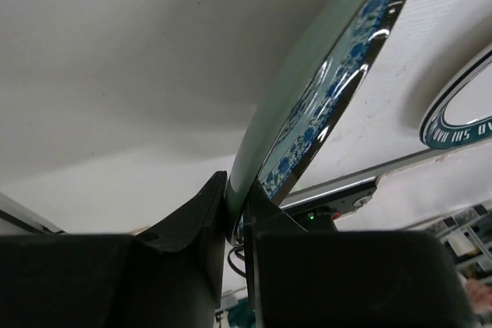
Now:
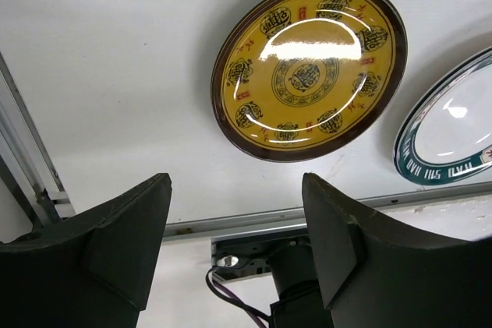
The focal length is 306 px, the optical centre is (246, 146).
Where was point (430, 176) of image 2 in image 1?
[458, 138]
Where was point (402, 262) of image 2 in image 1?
on the gripper
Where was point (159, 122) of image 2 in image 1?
[147, 158]
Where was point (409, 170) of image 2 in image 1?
[436, 138]
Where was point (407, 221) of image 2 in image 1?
[427, 170]
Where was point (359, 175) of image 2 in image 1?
[378, 148]
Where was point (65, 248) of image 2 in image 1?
on the gripper
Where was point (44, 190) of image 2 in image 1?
[44, 226]
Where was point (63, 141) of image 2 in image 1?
[44, 198]
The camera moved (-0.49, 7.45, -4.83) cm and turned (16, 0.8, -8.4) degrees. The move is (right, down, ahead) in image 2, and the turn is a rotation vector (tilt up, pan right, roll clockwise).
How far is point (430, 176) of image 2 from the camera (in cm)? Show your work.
Match in image 1: (458, 138)
Lens distortion: small
With the camera's turn undone = (458, 138) rotated by (-16, -0.8, 8.4) degrees = (454, 257)
Disparity in y = 257 - 176 = 81 px
Pixels from centre = 257 - 146 = 111 px
Depth = (focal length * move down - pixels from centre * move ahead) / disparity = (306 * 7.45 - 111 * (-4.83)) / 81 = (2279.7 - (-536.13)) / 81 = 2815.83 / 81 = 34.8 cm
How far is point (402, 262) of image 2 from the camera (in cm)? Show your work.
Match in image 1: it moves with the camera, so can't triangulate
Depth by eye ≈ 5.2 cm
